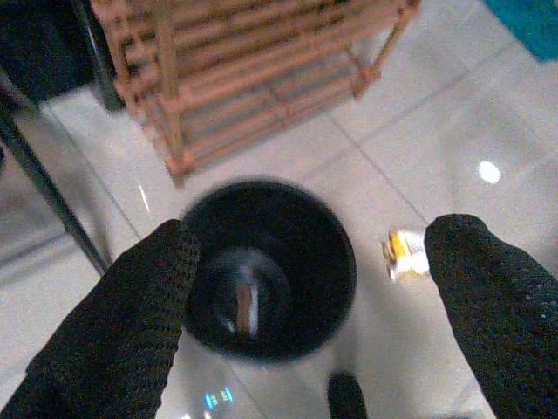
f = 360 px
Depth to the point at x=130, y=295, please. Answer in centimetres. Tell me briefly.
In this image, the depth of the point at x=130, y=295 is roughly 6.9cm.

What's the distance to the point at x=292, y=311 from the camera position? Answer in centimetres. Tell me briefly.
The point at x=292, y=311 sits 66.4cm from the camera.

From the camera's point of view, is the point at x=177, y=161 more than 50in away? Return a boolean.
false

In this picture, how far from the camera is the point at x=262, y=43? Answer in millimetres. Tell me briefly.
The point at x=262, y=43 has a depth from the camera of 603mm.

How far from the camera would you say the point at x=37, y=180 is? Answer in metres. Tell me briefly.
Along the camera's viewing axis, the point at x=37, y=180 is 0.415m out.

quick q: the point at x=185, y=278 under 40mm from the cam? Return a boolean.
false

